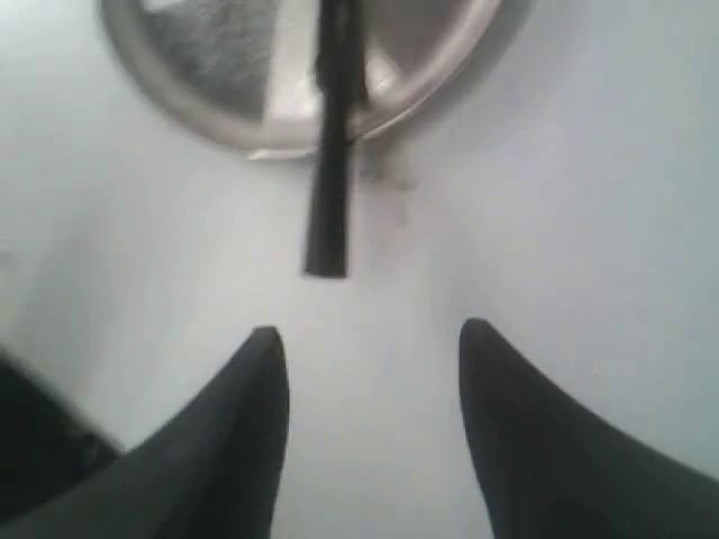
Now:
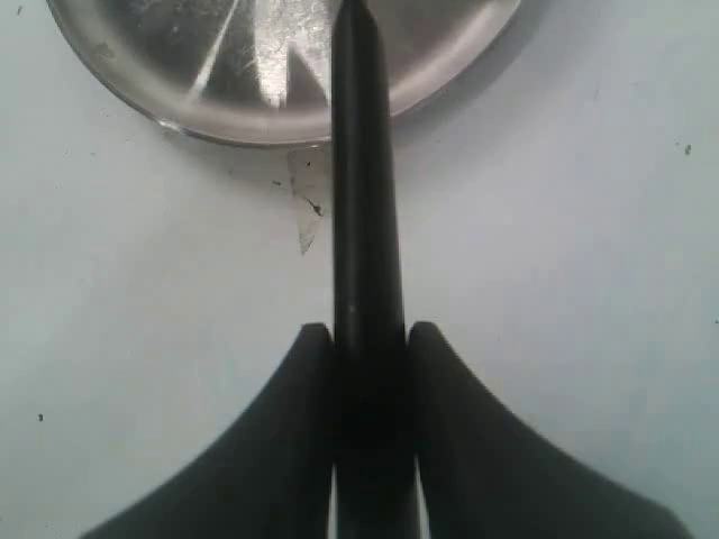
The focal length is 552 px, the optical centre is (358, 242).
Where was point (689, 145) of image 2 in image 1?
out of view
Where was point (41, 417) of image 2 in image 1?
hidden
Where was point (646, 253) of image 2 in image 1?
[716, 148]
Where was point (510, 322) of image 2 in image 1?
[597, 251]
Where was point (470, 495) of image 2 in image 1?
on the gripper
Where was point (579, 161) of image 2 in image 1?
[622, 82]
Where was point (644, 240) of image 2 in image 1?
[710, 137]
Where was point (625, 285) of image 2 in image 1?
[703, 185]
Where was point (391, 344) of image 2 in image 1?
on the gripper
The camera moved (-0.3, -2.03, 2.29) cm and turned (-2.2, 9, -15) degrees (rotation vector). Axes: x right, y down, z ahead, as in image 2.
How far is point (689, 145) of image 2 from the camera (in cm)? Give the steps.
Match in image 1: out of view, so can't triangulate
Estimated depth ≈ 27.0 cm
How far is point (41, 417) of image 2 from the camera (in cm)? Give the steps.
Match in image 1: hidden, so can't triangulate
Estimated depth ≈ 29.2 cm
